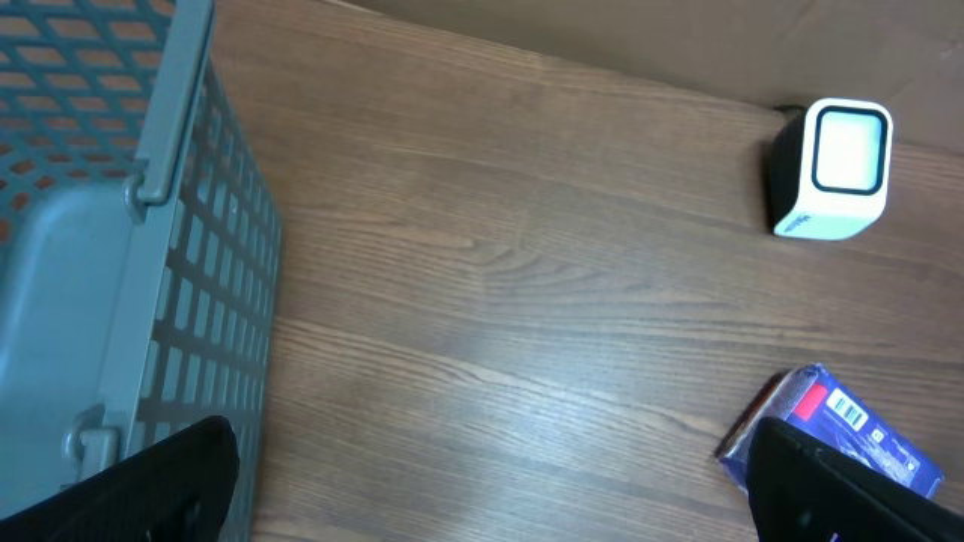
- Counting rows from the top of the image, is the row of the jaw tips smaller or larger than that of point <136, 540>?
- smaller
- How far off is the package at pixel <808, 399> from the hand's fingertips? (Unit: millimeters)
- 439 mm
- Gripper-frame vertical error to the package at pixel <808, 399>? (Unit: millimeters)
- 213 mm down
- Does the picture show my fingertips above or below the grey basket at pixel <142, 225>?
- below
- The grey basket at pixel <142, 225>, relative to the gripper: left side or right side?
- left
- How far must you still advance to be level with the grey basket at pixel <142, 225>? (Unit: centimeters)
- 12.5 cm
